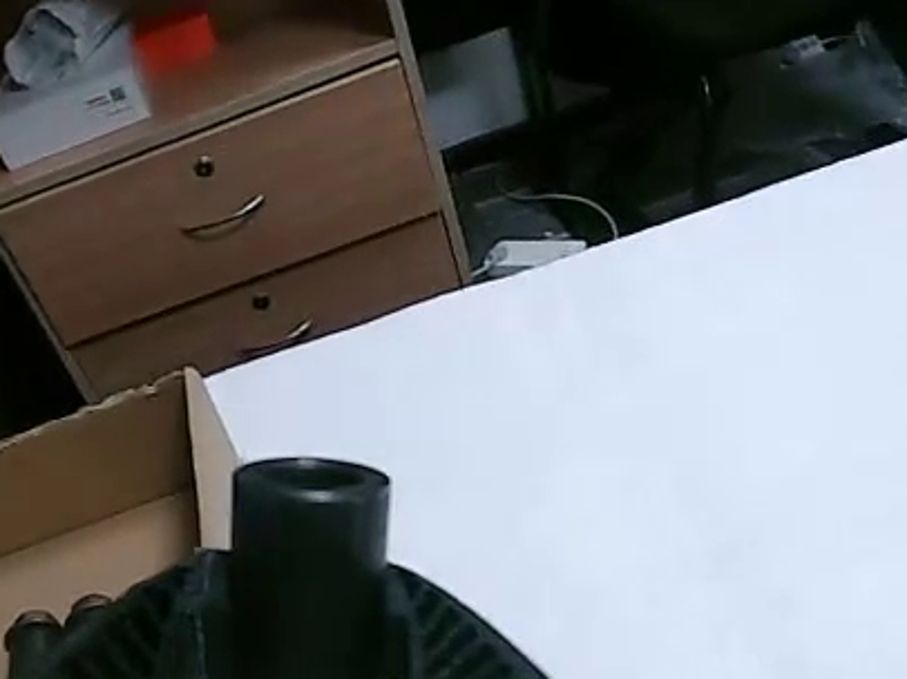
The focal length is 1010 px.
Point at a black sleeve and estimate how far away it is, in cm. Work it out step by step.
Location: (307, 617)
Opposite edges: (231, 616), (387, 628)
Size in the image = √((387 − 231)² + (628 − 616)²) = 156 px
Actual size ≈ 2.0 cm
Depth = focal length × actual size / size in the image = 1010 × 2.0 / 156 = 12.9 cm
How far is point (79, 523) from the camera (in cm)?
38.2
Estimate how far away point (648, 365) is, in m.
0.346
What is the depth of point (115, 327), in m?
1.032
